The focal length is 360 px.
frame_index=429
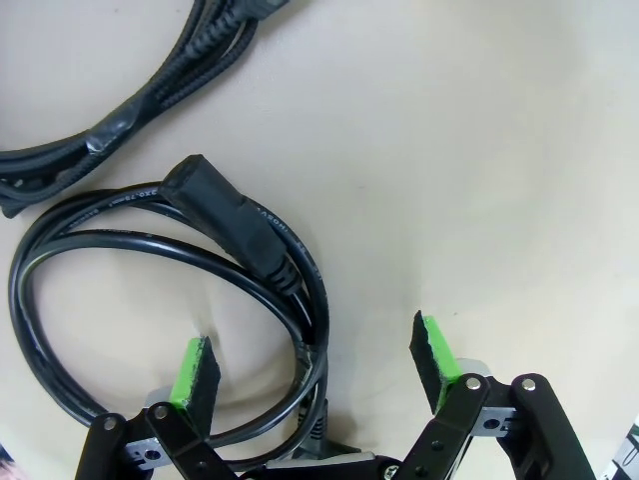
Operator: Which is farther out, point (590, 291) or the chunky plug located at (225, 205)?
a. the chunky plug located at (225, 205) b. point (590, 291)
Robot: b.
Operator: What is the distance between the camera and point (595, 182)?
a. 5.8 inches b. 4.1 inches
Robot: a.
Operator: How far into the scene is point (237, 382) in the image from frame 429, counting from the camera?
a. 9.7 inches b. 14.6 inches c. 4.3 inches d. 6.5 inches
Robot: d.
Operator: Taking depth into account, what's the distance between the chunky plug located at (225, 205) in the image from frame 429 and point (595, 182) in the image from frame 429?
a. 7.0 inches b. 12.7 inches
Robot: a.
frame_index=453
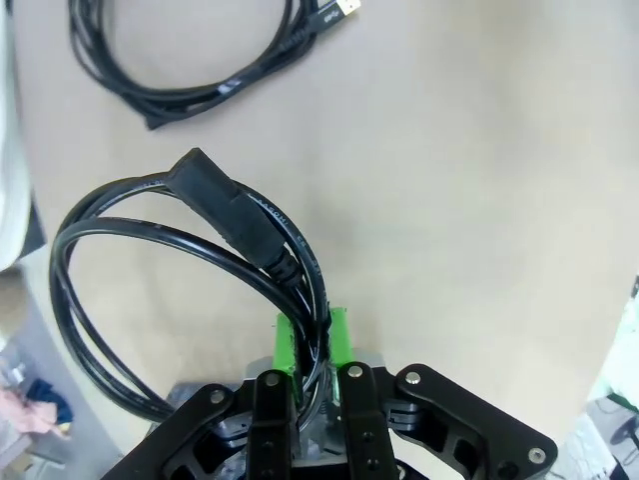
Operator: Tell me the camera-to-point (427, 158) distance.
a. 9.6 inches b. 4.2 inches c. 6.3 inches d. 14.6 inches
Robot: a.
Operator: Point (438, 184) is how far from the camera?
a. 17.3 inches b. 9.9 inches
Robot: b.
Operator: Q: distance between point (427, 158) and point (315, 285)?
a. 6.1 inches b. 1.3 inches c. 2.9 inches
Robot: a.
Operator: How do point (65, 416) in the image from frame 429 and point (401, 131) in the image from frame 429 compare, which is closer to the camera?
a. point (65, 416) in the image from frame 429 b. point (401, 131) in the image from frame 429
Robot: b.
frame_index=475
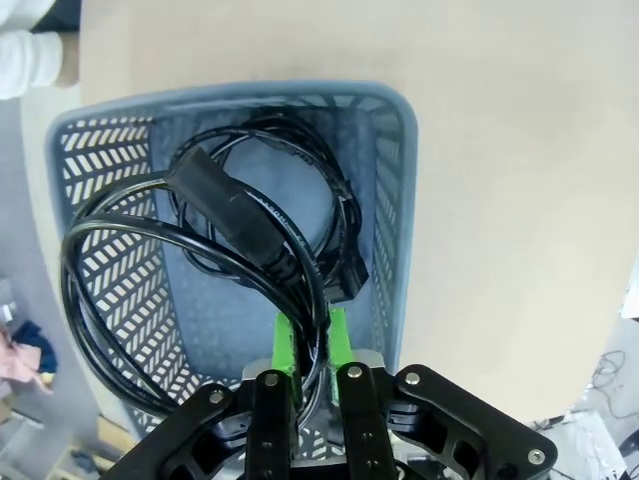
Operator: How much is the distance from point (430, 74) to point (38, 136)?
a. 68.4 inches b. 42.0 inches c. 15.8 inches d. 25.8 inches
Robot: a.
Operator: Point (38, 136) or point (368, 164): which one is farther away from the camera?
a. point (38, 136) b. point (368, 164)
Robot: a.
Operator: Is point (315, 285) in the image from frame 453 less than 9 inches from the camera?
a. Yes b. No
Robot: a.
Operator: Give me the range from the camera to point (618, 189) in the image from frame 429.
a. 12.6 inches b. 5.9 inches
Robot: b.
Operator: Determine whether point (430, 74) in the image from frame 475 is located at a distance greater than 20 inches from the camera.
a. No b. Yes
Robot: a.
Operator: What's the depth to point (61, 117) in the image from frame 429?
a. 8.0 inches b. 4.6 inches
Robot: b.
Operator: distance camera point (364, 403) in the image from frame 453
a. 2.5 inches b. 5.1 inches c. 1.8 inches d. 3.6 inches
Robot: d.
